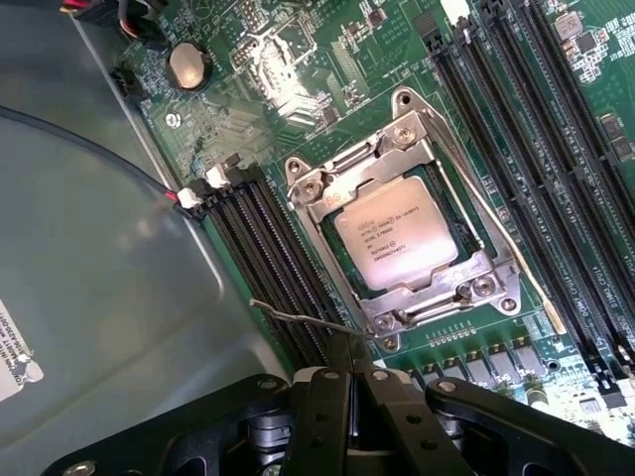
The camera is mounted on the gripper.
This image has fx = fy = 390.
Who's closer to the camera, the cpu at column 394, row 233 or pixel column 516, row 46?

pixel column 516, row 46

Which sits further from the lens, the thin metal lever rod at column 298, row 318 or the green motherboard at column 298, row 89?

the thin metal lever rod

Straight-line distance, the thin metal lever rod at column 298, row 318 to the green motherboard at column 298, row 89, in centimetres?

11.0 cm

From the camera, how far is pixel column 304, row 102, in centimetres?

17.3 cm

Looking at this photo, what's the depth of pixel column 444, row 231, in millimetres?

158 mm

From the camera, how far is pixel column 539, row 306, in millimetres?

159 mm

